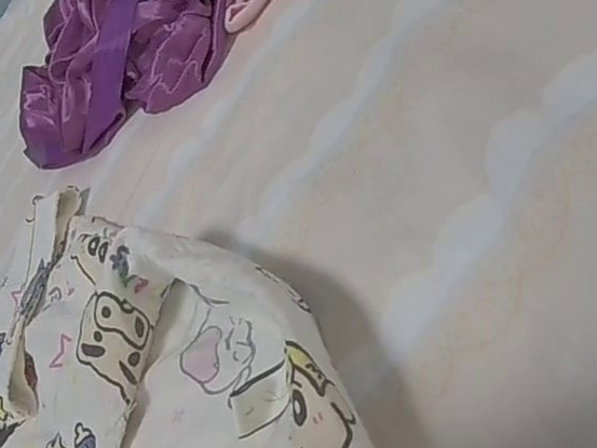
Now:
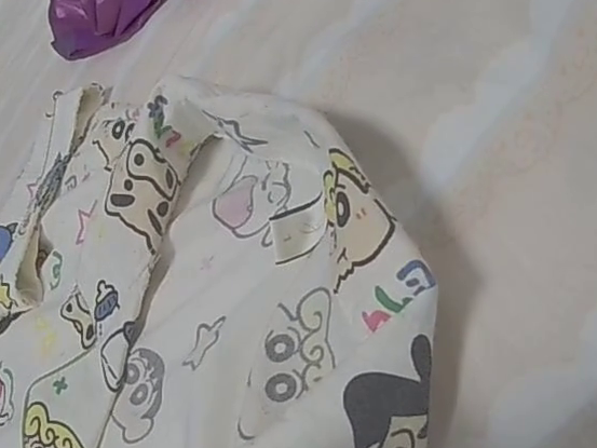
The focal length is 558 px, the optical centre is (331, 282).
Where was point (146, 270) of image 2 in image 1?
[121, 419]
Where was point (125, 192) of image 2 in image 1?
[96, 343]
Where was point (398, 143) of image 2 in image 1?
[360, 303]
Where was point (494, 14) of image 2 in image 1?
[451, 165]
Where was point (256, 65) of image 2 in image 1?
[217, 203]
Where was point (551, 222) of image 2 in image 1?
[510, 412]
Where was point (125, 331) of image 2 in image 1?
out of view
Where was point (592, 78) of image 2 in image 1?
[552, 246]
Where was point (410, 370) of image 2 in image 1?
out of view
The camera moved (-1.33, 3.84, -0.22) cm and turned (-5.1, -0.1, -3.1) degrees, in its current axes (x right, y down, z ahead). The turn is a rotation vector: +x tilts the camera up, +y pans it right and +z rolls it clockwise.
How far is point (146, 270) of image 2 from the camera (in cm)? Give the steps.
In image 1: (121, 419)
Lens distortion: too large to triangulate
Estimated depth ≈ 22.7 cm
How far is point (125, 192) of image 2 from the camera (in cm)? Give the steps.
In image 1: (96, 343)
Lens distortion: too large to triangulate
Estimated depth ≈ 23.5 cm
